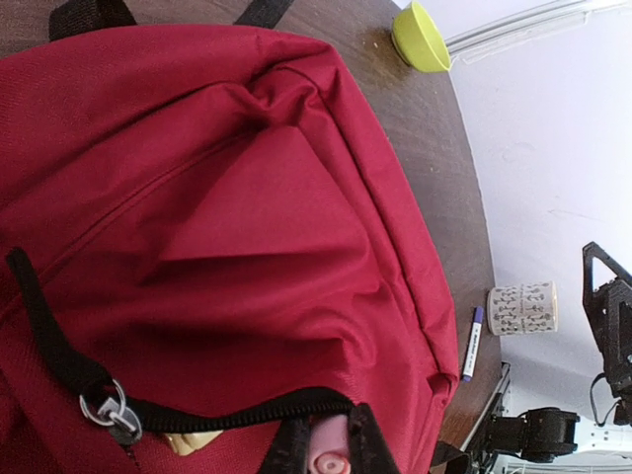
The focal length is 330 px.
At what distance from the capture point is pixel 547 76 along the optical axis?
522 millimetres

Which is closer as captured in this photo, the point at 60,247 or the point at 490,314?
the point at 60,247

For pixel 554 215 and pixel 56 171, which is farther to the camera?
pixel 554 215

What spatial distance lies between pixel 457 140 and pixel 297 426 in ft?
1.86

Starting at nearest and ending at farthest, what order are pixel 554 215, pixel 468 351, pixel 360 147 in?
pixel 360 147
pixel 468 351
pixel 554 215

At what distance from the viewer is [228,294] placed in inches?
4.33

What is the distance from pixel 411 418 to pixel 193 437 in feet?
0.45

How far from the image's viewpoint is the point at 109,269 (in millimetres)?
97

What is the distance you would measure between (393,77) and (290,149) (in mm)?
310

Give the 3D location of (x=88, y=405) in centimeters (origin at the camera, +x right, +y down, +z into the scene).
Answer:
(-6.2, 4.1, 6.5)

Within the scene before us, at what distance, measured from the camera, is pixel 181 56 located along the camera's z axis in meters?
0.11

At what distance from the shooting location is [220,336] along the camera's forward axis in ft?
0.37

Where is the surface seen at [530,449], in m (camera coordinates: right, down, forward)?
(0.312, 0.306, 0.370)

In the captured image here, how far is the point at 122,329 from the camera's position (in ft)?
0.30

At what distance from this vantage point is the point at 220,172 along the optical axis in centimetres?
11.9

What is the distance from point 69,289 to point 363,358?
13.8 centimetres

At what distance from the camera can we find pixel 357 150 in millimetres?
159

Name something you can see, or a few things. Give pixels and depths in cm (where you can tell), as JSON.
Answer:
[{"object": "zipper", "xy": [237, 410], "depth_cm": 9.8}, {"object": "metal pull ring", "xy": [109, 410]}, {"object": "pen", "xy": [472, 344], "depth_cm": 42.2}, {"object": "patterned mug", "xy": [521, 308], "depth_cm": 46.9}]
